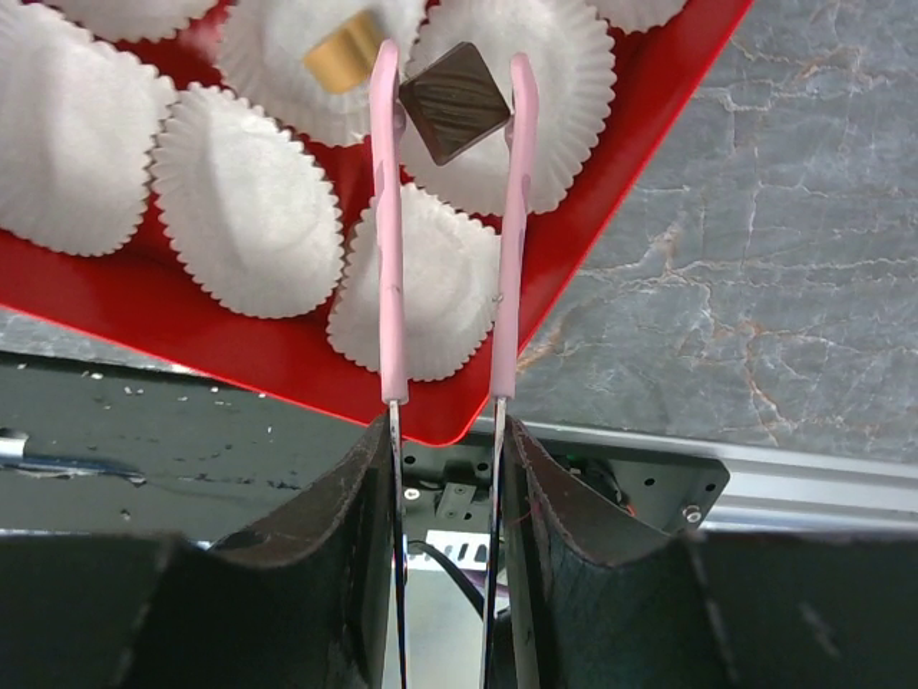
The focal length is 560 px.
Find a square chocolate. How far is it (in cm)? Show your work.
Pixel: (453, 102)
Endpoints: (416, 127), (492, 77)
Size in the image = √((492 - 416)² + (127 - 77)²) = 91 px
True size ≈ 2.5 cm
Depth = focal length × true size / size in the image = 560 × 2.5 / 91 = 15.4 cm
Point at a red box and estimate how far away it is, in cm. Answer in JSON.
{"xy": [115, 325], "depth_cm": 19.0}
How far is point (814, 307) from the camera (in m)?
0.279
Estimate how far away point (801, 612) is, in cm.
3.1
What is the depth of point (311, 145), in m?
0.215
